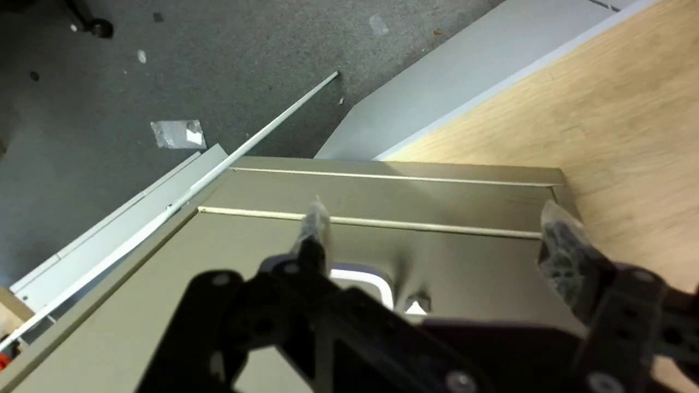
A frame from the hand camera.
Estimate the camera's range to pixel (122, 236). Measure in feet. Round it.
4 feet
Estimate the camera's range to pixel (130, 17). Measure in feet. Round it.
5 feet
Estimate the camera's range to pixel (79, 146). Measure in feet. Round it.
6 feet
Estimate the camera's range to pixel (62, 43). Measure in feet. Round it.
5 feet
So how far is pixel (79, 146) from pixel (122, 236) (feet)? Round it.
3 feet
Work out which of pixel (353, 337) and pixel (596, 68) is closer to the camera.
pixel (353, 337)
